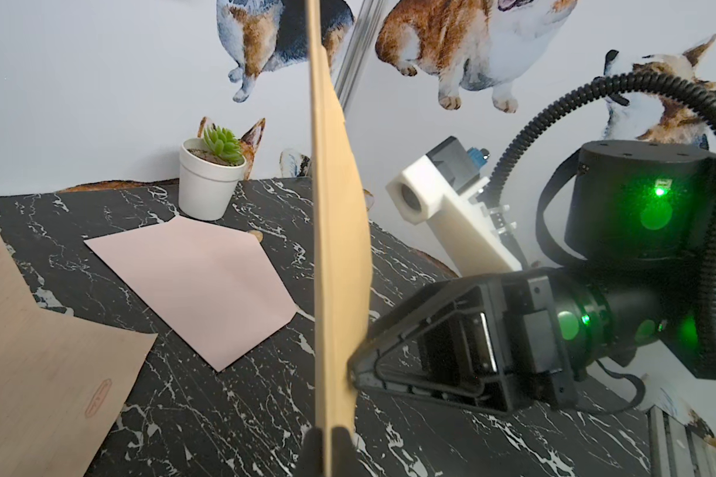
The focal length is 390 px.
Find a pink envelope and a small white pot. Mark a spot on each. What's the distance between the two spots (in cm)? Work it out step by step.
Pink envelope: pixel (195, 268), depth: about 46.3 cm
Small white pot: pixel (207, 185), depth: about 53.2 cm
Gap in the image plane: about 9.9 cm
Depth gap = 53.2 - 46.3 = 6.9 cm
Distance = sqrt(gap in the image plane^2 + depth gap^2) = sqrt(9.9^2 + 6.9^2) = 12.1 cm
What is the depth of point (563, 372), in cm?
17.8
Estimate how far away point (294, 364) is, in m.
0.400
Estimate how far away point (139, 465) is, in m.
0.273
